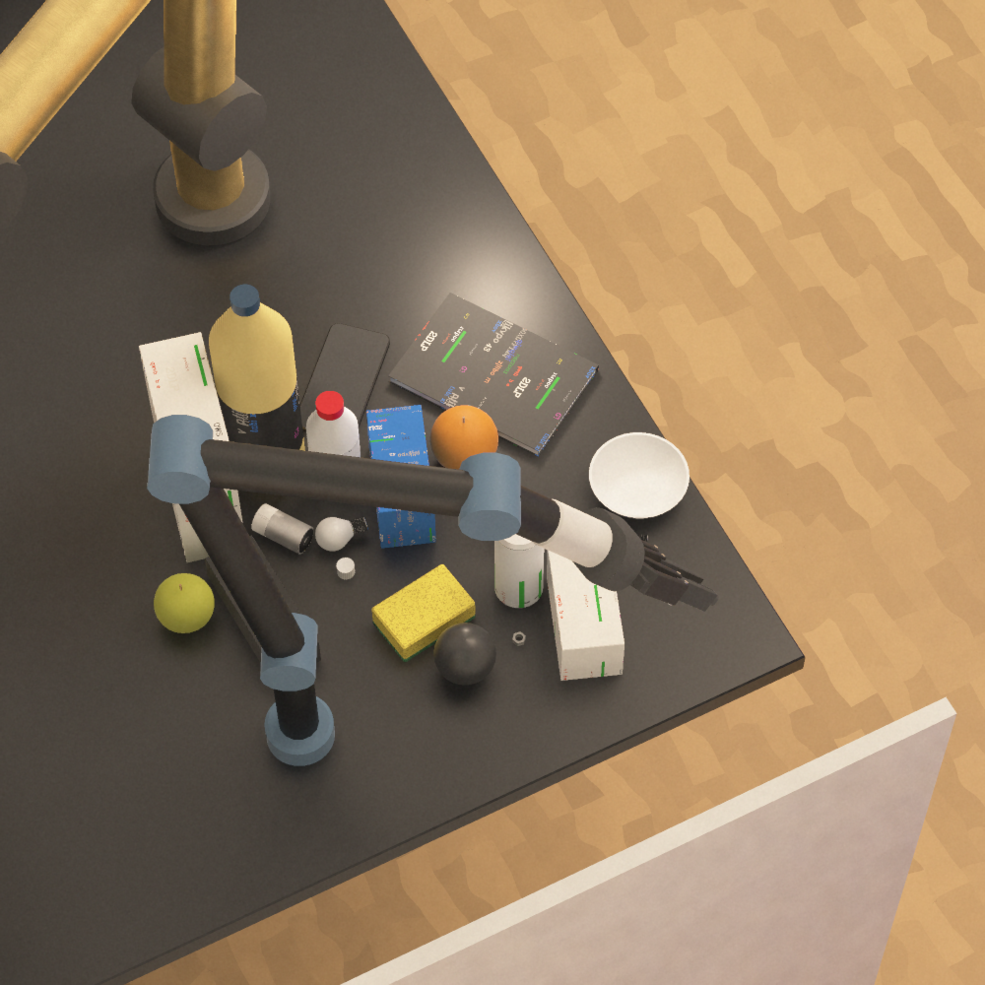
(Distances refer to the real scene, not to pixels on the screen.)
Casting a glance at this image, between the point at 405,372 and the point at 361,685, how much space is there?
397 millimetres

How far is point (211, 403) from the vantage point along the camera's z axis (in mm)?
2936

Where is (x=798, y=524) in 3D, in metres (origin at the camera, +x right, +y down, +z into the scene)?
(0.441, 0.046, 4.025)

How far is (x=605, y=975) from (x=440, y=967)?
29.0cm

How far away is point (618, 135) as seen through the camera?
4.397 m

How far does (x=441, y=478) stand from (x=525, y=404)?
68.9 cm

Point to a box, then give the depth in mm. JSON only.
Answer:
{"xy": [583, 623], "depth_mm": 2954}

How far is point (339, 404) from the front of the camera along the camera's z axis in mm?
2996

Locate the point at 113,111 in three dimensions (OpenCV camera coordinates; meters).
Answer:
(-0.462, -0.465, 3.406)

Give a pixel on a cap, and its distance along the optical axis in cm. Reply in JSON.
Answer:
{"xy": [345, 568], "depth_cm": 305.4}

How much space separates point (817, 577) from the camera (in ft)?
13.054

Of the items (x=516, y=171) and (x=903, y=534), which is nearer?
(x=903, y=534)

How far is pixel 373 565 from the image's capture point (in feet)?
10.079

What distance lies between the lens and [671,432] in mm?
4107

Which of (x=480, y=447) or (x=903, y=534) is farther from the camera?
(x=903, y=534)

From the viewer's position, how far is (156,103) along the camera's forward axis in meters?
3.149

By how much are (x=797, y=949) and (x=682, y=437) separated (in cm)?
120.6

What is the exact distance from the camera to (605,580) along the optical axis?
2.575 metres

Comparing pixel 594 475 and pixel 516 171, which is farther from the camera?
pixel 516 171
